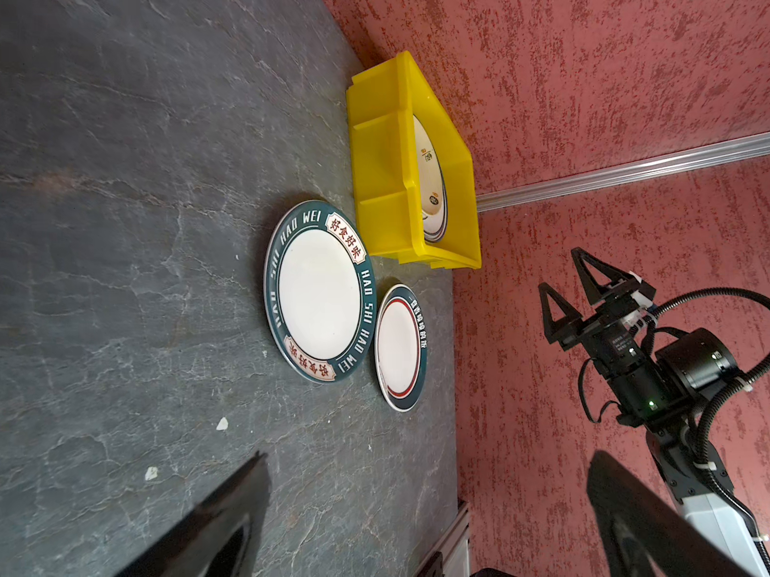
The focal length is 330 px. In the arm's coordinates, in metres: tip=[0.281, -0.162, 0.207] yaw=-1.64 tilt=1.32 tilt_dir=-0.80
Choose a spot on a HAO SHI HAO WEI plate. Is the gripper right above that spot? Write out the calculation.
HAO SHI HAO WEI plate: pixel (318, 277)
Where the gripper would land: (50, 451)
Gap right in the image ≈ 0.168 m
Gap up in the image ≈ 0.145 m
Image right, in the arm's axes = (cos(yaw), sin(yaw)) = (cos(-1.64), sin(-1.64)) = (-0.069, -0.998)
Image up, in the arm's axes = (-sin(yaw), cos(yaw)) = (0.998, -0.069)
Move = gap right · image right + gap up · image up = 0.168 · (-0.069, -0.998) + 0.145 · (0.998, -0.069) = (0.133, -0.178) m
Goal = tip + move = (0.281, -0.162) + (0.133, -0.178) = (0.414, -0.340) m
Length of the move = √(0.133² + (-0.178)²) = 0.222 m
Lined up (within 0.02 m)? 0.222 ≥ 0.02, so no
